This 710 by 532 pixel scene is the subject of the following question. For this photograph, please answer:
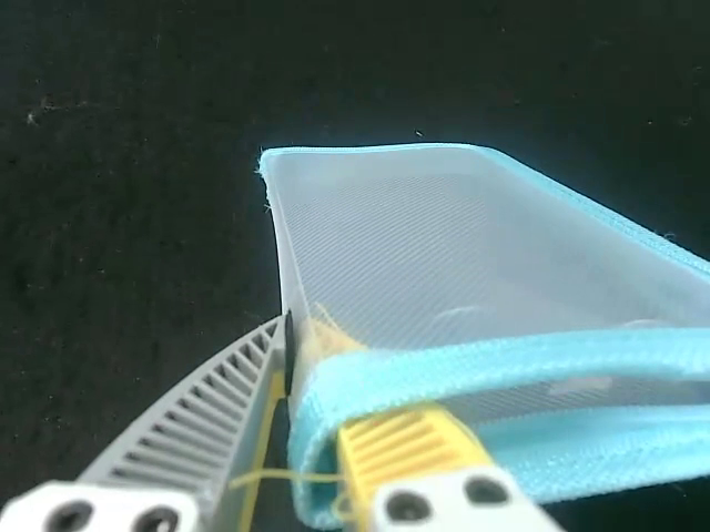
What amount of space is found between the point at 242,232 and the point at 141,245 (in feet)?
0.180

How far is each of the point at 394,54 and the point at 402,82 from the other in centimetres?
2.2

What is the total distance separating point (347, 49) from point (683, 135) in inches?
8.63

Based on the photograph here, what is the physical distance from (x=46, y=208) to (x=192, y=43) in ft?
0.454

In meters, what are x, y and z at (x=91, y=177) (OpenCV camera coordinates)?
(-0.142, -0.046, 0.287)

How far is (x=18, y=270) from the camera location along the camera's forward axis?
263mm

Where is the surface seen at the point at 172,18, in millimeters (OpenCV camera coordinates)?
(-111, -157, 332)

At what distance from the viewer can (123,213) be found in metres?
0.282

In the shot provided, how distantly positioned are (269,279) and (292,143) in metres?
0.086

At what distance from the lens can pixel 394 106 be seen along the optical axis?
31.3cm

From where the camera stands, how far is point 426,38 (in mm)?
334

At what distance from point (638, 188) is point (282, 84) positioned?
0.739 feet

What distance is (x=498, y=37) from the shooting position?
0.335m

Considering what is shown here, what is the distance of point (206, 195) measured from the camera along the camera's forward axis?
29.0 centimetres

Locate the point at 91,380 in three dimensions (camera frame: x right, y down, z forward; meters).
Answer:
(-0.123, 0.060, 0.248)

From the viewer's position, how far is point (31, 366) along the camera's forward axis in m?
0.248

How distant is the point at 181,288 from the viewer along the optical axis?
0.270 m

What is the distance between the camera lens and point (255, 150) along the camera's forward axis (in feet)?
0.987
